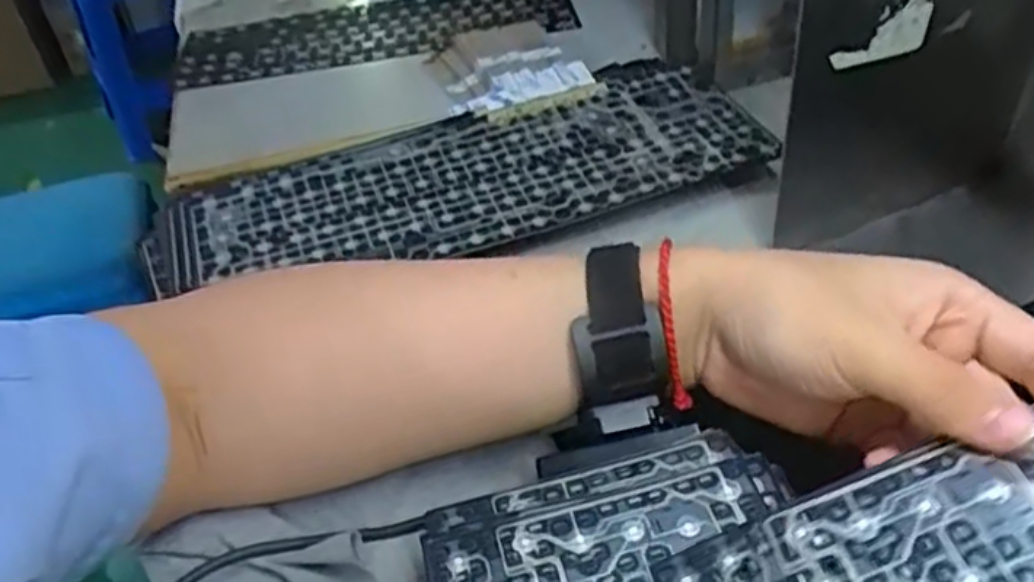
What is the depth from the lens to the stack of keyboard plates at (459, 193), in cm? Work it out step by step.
Edges: (150, 273), (740, 105)
True size parallel to the image plane ≈ 37.2 cm
Apparent size = √((740 - 150)² + (273 - 105)²) = 613 px
Focal length ≈ 860 px
Depth = focal length · true size / apparent size = 860 · 37.2 / 613 = 52.2 cm
